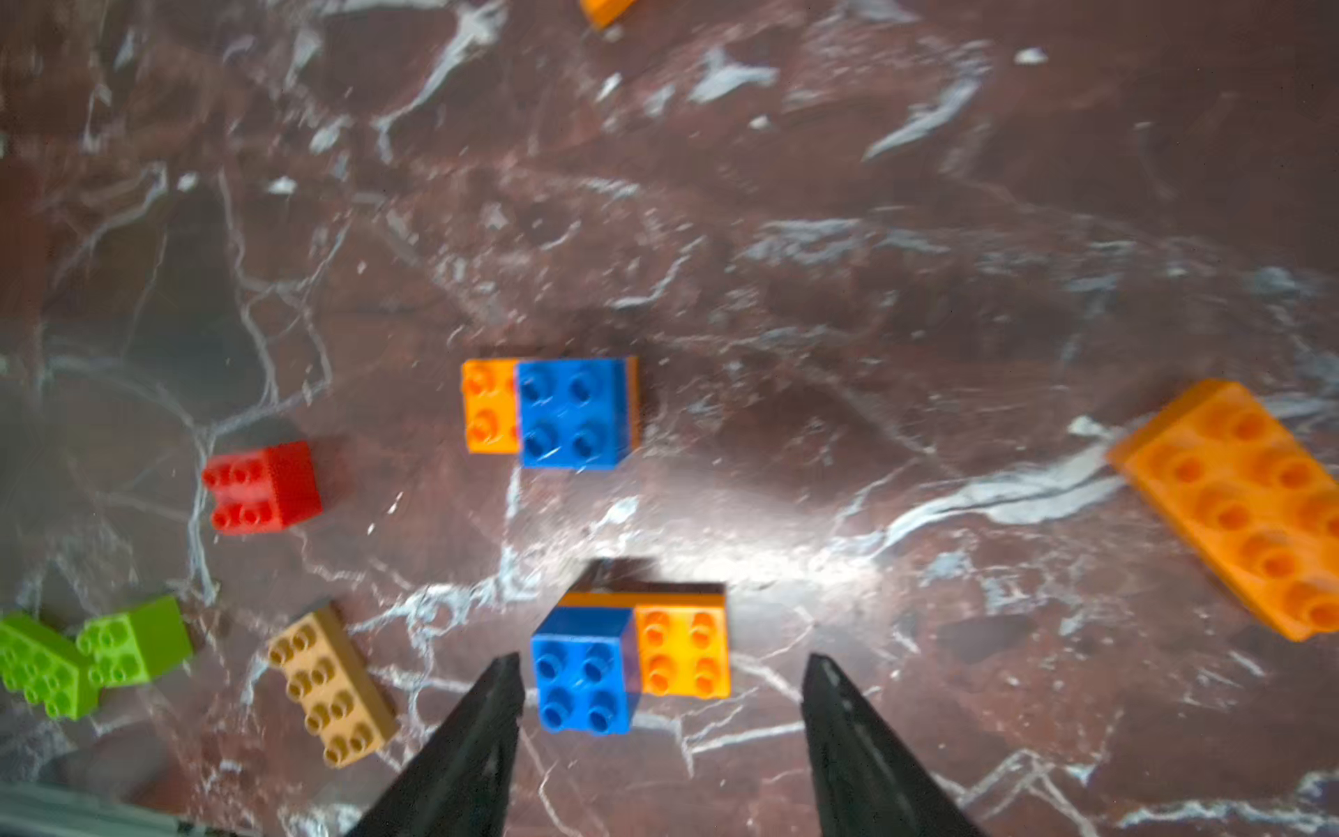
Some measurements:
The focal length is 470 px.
[request] Could you estimate how far the tan brick @ (330, 692) is from the camera?
[reply] About 21.0 cm
[request] What's the span of the tan brick @ (330, 692) along its longest direction?
[reply] About 6.3 cm
[request] How wide do my fingers need to spread to hold the tan brick @ (330, 692)?
[reply] About 3.4 cm
[request] Give the depth of the red brick @ (261, 487) relative to the camera.
[reply] About 19.1 cm
